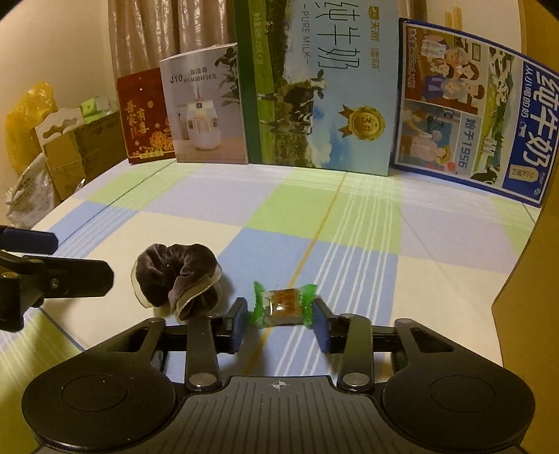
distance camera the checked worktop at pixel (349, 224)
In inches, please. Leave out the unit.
9.6
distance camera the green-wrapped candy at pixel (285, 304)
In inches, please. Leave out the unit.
6.0
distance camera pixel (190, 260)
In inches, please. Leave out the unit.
6.5
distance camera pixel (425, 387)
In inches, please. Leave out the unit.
1.9
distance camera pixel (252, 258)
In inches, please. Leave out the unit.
8.4
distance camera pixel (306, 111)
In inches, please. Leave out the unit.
11.8
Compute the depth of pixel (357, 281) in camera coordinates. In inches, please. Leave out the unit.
7.4
